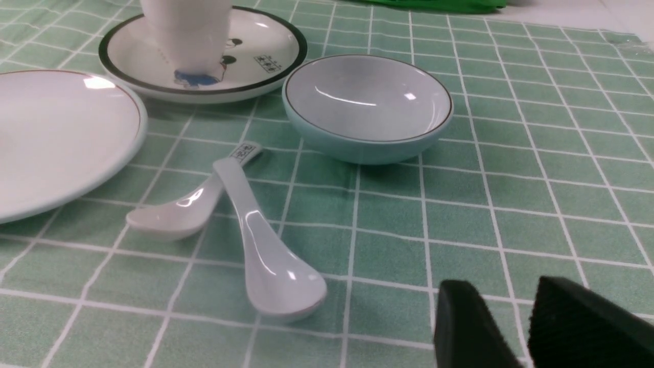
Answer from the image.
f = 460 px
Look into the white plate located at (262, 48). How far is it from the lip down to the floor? approx. 1.8 cm
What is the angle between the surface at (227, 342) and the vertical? approx. 90°
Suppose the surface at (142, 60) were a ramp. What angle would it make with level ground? approx. 17°
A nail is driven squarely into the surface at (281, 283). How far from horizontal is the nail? approx. 63°
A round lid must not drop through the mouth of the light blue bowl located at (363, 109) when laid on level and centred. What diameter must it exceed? approx. 12.2 cm
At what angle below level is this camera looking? approx. 41°
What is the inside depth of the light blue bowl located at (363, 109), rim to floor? approx. 4.4 cm
